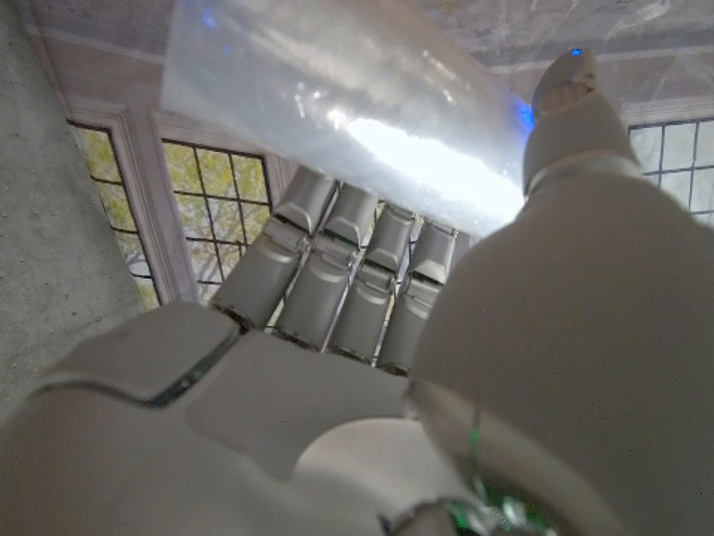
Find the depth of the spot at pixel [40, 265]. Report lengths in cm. 58.0 centimeters.
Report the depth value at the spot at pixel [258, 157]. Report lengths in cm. 54.1 centimeters.
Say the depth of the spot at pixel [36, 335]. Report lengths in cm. 55.6 centimeters.
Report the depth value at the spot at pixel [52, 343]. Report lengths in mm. 583 millimeters.
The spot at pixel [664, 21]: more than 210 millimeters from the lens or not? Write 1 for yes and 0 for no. 1
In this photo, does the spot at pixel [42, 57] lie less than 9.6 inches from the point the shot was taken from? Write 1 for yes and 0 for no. 0
